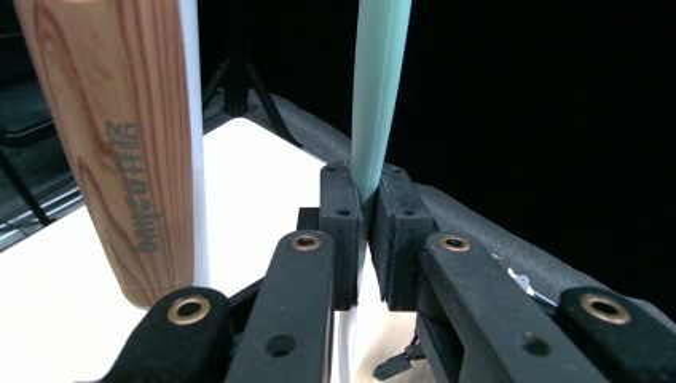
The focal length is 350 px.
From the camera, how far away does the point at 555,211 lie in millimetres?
1311

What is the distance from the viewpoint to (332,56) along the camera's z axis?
1.489 metres

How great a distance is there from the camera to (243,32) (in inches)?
54.57

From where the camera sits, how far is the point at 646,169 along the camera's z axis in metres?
1.085

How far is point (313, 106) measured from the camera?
170.3 centimetres

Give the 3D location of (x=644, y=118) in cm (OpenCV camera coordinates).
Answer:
(90.0, -21.4, 100.7)

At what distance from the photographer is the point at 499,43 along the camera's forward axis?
3.536 ft

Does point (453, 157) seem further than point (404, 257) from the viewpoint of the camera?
Yes

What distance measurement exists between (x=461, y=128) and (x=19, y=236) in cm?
151.4

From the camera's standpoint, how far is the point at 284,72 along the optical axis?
167.3 centimetres

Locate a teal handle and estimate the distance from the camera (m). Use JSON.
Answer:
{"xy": [380, 82], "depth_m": 0.077}

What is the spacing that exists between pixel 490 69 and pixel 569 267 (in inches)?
35.79

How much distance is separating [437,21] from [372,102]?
121.4cm

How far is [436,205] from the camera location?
1.523 metres

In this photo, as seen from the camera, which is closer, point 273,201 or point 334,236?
point 334,236

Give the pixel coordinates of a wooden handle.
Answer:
[120, 144]

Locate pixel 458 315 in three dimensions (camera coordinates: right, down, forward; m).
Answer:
(0.021, 0.022, 0.062)

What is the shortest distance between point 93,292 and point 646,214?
1532 millimetres
